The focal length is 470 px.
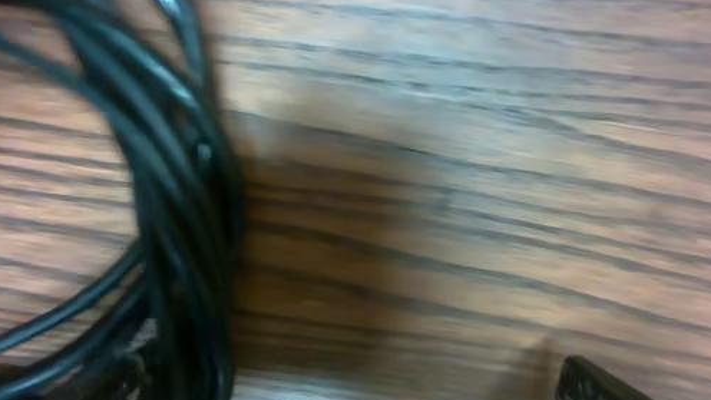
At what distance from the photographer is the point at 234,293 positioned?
0.102 meters

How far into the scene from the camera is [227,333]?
9.8 cm

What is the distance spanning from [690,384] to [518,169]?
64 millimetres

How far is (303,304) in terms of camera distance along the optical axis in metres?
0.102

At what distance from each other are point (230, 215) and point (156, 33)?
0.041 m

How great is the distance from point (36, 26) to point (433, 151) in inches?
3.42

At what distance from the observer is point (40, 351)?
10.3 cm

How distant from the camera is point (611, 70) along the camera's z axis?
98mm

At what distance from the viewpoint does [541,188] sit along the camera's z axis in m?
0.100

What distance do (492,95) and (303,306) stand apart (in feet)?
0.201

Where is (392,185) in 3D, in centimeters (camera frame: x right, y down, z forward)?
(0.8, -0.3, 10.0)

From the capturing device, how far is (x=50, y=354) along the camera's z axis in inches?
4.05

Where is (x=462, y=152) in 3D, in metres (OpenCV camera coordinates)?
(0.023, -0.010, 0.100)

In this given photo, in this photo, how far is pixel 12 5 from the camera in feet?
0.322

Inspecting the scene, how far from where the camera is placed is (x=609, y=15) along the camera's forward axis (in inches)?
3.84

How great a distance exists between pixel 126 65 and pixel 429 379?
92 millimetres

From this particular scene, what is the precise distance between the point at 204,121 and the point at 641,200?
95mm

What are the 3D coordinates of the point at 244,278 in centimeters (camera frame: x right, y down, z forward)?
(-2.4, 1.7, 10.2)
